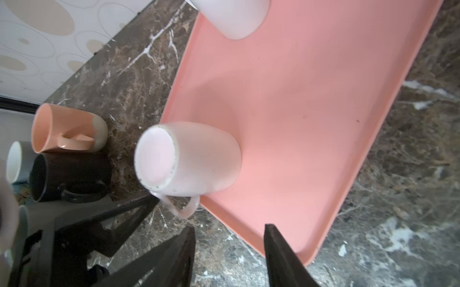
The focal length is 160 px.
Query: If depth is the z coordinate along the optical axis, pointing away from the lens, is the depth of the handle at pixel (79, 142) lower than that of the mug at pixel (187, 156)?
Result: no
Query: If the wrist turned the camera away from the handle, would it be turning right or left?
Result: right
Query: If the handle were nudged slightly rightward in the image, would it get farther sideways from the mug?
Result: no
